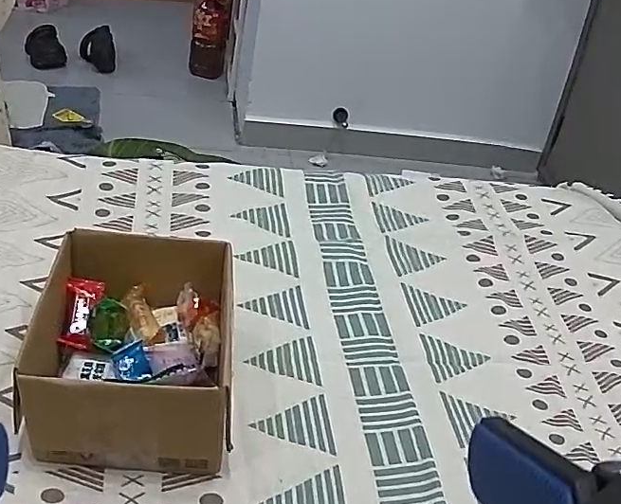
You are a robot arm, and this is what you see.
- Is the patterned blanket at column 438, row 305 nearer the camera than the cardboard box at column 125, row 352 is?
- No
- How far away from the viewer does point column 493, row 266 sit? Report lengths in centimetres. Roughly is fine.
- Depth: 85 centimetres.
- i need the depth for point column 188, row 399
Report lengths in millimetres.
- I'd say 482 millimetres.
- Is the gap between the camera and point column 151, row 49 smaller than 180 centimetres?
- No
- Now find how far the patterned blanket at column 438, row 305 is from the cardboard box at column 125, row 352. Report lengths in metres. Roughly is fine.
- Around 0.36 metres, point to point.
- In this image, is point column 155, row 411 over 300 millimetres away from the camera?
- Yes
